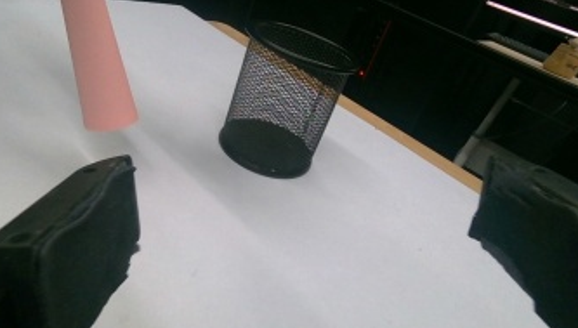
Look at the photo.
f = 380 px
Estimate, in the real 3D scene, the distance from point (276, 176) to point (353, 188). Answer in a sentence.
As the crow flies, point (276, 176) to point (353, 188) is 7.2 cm.

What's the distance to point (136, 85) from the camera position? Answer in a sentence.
The camera sees point (136, 85) at a depth of 34.3 cm.

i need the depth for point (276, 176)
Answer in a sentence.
Looking through the camera, point (276, 176) is about 29.9 cm away.

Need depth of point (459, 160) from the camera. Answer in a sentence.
The distance between the lens and point (459, 160) is 163.3 cm.

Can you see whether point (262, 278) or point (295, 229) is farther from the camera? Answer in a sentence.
Comparing point (295, 229) and point (262, 278), the more distant object is point (295, 229).

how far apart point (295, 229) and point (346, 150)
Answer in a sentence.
Point (295, 229) and point (346, 150) are 15.0 cm apart.

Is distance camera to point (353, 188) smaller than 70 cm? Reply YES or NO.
YES

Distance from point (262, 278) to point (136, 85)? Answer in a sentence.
Measured in 3D, the distance from point (136, 85) to point (262, 278) is 22.7 cm.

